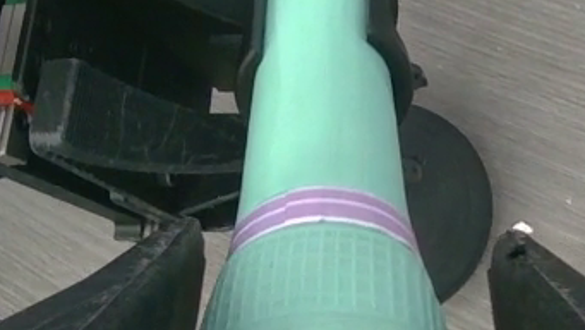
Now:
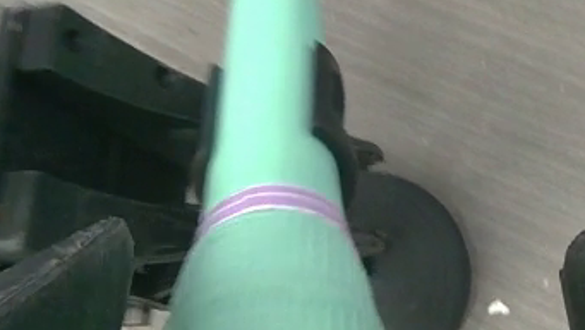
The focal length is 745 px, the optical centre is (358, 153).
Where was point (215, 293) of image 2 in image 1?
moved
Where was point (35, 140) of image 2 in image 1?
[70, 36]
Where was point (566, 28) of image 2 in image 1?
out of view
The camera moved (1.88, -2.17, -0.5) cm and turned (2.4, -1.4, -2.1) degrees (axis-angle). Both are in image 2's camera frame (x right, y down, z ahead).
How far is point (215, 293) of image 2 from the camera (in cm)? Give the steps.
Match in image 1: it moved, so can't triangulate
Estimated depth ≈ 14.7 cm
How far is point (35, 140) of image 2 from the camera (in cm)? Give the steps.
Match in image 1: (70, 36)
Lens distortion: small
Corrected for the turn = (70, 36) rotated by (-2.4, 1.4, 2.1) degrees = (96, 59)
Parallax in y = 59 − 140 = -81 px
Pixels from centre = 59 − 153 = -94 px
Depth = (focal length × move down − pixels from centre × move ahead) ÷ parallax = (745 × (-2.17) − (-94) × (-0.5)) ÷ (-81) = (-1616.65 − 47) ÷ (-81) = -1663.65 ÷ (-81) = 20.5 cm
